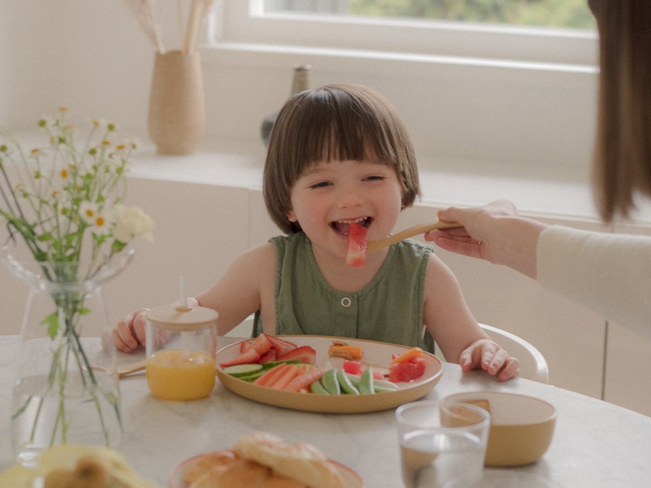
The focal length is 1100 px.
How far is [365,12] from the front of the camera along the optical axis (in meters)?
3.11

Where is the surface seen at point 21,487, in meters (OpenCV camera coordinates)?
(-0.24, 0.20, 0.89)

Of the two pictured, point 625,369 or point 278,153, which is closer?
point 278,153

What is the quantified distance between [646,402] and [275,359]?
3.36 feet

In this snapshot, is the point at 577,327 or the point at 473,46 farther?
the point at 473,46

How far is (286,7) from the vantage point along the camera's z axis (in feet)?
10.3

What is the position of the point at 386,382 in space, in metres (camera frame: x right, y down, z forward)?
(0.08, 0.17, 1.39)

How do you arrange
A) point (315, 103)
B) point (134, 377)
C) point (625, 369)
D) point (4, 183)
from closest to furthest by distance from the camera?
point (134, 377) < point (315, 103) < point (625, 369) < point (4, 183)

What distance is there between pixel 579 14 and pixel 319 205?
147 cm

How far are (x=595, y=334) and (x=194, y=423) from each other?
1141 millimetres

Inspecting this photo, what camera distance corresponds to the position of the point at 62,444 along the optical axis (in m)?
1.10

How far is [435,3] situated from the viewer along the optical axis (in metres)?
3.08

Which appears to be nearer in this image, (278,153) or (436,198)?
(278,153)

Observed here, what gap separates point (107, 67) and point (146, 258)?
812 mm

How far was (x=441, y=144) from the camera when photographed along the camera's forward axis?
281 centimetres

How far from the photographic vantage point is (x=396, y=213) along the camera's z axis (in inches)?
71.2

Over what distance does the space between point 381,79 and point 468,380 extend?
149 centimetres

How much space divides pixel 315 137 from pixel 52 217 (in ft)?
2.29

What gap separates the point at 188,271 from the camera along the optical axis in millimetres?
2484

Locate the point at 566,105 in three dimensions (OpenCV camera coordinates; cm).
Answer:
(59, -34, 268)

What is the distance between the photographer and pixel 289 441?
122 centimetres

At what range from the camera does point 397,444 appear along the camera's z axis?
1221 mm

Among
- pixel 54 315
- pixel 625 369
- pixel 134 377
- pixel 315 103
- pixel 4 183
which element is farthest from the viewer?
pixel 4 183
